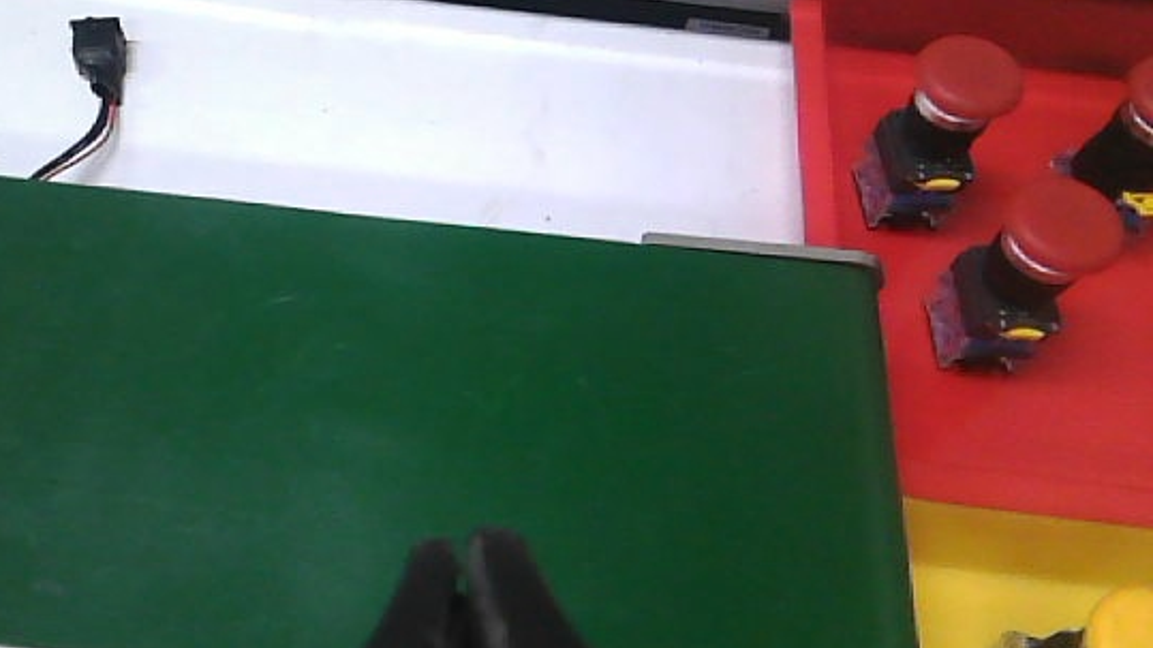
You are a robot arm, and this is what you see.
The width of the red button located at x=965, y=73 is 3.5 centimeters.
The 3D distance between the yellow button located at x=1117, y=646 and the red tray located at x=1051, y=437 comes to 12.5 centimeters.
